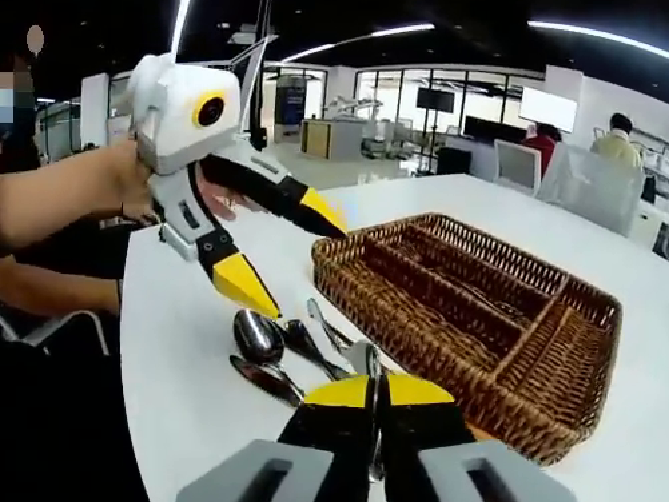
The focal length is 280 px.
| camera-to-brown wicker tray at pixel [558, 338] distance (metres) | 0.24 |
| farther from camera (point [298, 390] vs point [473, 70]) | point [473, 70] |
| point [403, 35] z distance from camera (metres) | 3.89 |
